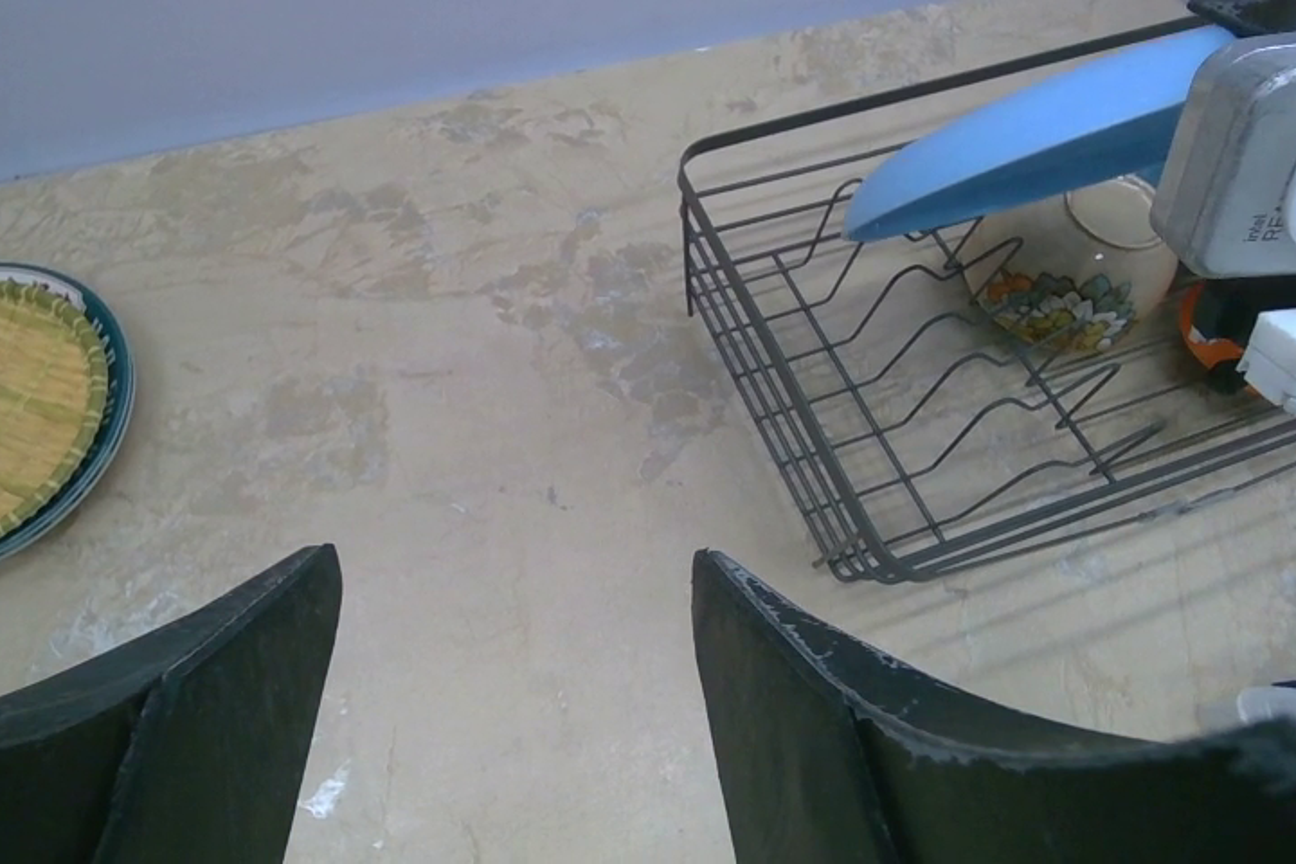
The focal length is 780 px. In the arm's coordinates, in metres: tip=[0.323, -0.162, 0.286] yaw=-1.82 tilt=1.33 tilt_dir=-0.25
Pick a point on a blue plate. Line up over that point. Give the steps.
Blue plate: pixel (1079, 130)
Where the gripper would land: (531, 740)
Offset right in the image ~ 0.183 m
Offset up in the image ~ 0.161 m
Image right, in the arm's axes = (cos(yaw), sin(yaw)) = (cos(-1.82), sin(-1.82)) = (-0.247, -0.969)
Image up, in the arm's axes = (-sin(yaw), cos(yaw)) = (0.969, -0.247)
Move = offset right * image right + offset up * image up = 0.183 * (-0.247, -0.969) + 0.161 * (0.969, -0.247) = (0.111, -0.217) m
Goal = tip + move = (0.323, -0.162) + (0.111, -0.217) = (0.434, -0.379) m
Distance to move = sqrt(0.111**2 + (-0.217)**2) = 0.244 m
Lined up before moving (within 0.02 m)? 0.244 >= 0.02, so no
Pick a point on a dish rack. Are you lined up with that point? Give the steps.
Dish rack: pixel (969, 449)
Where the gripper would land: (531, 740)
Offset right in the image ~ 0.259 m
Offset up in the image ~ 0.162 m
Image right, in the arm's axes = (cos(yaw), sin(yaw)) = (cos(-1.82), sin(-1.82)) = (-0.247, -0.969)
Image up, in the arm's axes = (-sin(yaw), cos(yaw)) = (0.969, -0.247)
Move = offset right * image right + offset up * image up = 0.259 * (-0.247, -0.969) + 0.162 * (0.969, -0.247) = (0.093, -0.291) m
Goal = tip + move = (0.323, -0.162) + (0.093, -0.291) = (0.416, -0.453) m
Distance to move = sqrt(0.093**2 + (-0.291)**2) = 0.305 m
Lined up (within 0.02 m)? 0.305 >= 0.02, so no
